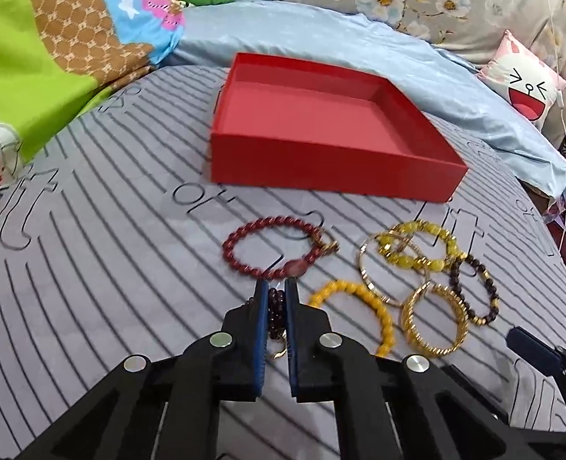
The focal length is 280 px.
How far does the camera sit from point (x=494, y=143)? 50.1 centimetres
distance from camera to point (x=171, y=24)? 44.2 centimetres
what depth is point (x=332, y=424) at 12.7 centimetres
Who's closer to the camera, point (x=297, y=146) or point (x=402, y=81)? Point (x=297, y=146)
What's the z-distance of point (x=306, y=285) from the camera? 18.3 centimetres
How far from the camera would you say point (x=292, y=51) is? 43.9 centimetres
